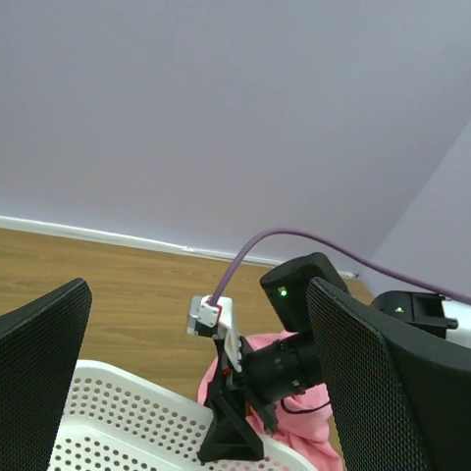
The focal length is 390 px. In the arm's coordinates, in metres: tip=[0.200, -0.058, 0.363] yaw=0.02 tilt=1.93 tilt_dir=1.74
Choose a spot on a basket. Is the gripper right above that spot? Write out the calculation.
Basket: at (124, 422)
Going straight down, the gripper lands: below the image
Error right in the image ≈ 0.026 m
Error up in the image ≈ 0.162 m
Image right, in the arm's axes = (cos(yaw), sin(yaw)) = (cos(0.02), sin(0.02)) = (1.000, 0.020)
Image up, in the arm's axes = (-sin(yaw), cos(yaw)) = (-0.020, 1.000)
Move = error right × image right + error up × image up = 0.026 × (1.000, 0.020) + 0.162 × (-0.020, 1.000) = (0.023, 0.163) m
Goal = tip + move = (0.200, -0.058) + (0.023, 0.163) = (0.223, 0.105) m
Distance to move = √(0.023² + 0.163²) = 0.165 m
Lined up (within 0.02 m)? 0.165 ≥ 0.02, so no
